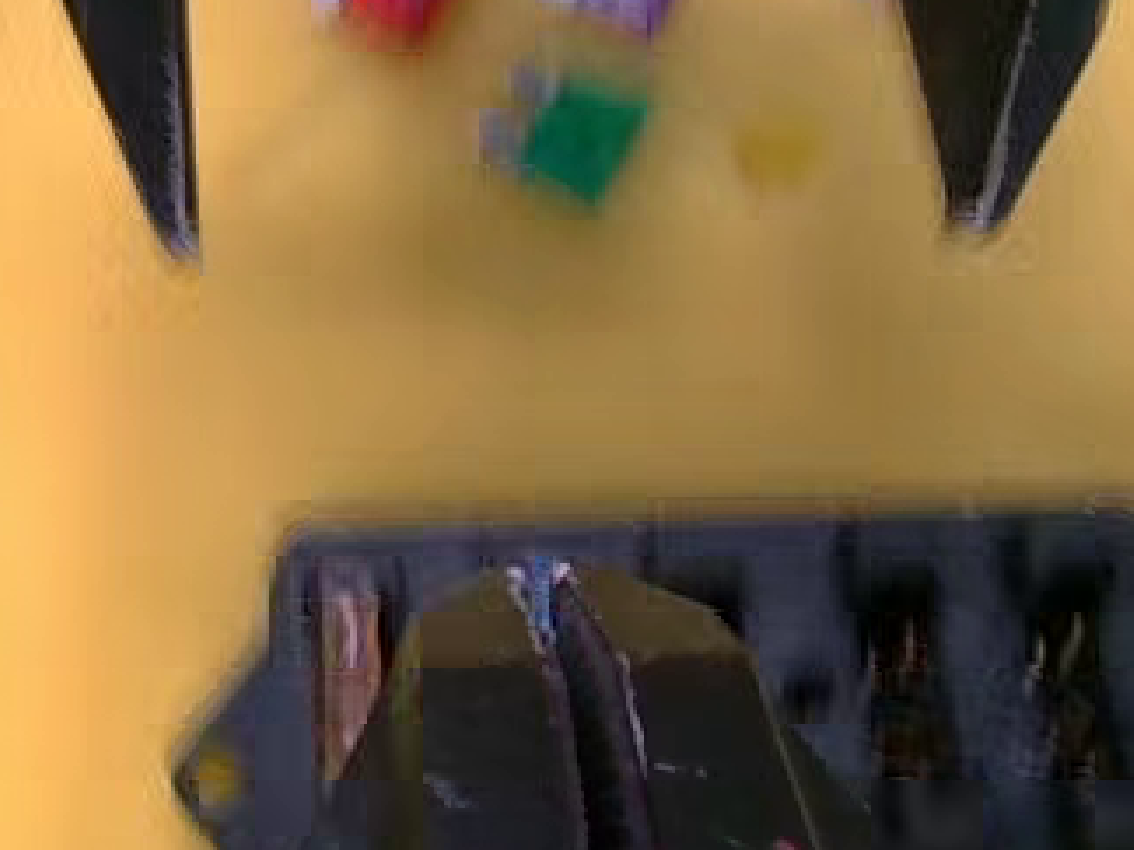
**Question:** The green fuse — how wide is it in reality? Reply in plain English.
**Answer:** My estimate is 1.6 centimeters.

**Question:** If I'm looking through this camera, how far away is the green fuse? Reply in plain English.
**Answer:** Approximately 17.4 centimeters.

